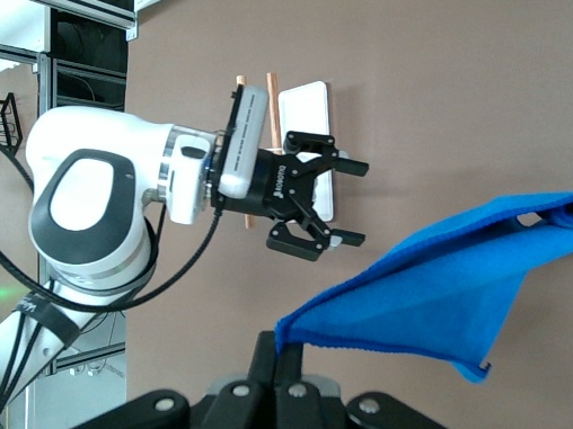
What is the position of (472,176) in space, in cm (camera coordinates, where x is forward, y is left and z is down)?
(58.5, -25.6, -5.3)

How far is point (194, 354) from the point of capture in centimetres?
103.0

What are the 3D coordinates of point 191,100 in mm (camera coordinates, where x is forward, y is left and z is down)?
(1021, 221, -266)

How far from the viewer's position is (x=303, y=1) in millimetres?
780

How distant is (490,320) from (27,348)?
49.6cm

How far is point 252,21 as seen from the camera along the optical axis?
0.873m

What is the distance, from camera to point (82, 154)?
0.421 metres

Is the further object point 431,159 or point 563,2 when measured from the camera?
point 431,159

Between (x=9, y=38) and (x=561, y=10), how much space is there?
7.257ft

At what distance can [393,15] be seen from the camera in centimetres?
65.8

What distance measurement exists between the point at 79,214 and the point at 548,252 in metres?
0.378

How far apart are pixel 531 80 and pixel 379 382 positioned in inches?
19.53

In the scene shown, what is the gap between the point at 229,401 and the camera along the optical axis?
0.116 metres

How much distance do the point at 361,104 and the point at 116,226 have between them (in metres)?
0.446

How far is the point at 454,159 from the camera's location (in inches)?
23.68

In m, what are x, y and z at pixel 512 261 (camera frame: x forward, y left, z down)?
(0.205, -0.110, 0.023)

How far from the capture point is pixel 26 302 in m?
0.522

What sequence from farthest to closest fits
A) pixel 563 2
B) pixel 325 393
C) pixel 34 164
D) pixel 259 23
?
1. pixel 259 23
2. pixel 563 2
3. pixel 34 164
4. pixel 325 393

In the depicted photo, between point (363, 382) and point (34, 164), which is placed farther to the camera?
point (363, 382)

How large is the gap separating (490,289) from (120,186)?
33.8cm

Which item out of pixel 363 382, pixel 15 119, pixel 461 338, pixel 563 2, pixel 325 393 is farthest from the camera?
pixel 15 119

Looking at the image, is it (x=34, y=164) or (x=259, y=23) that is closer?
(x=34, y=164)

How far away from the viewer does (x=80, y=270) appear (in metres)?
0.424
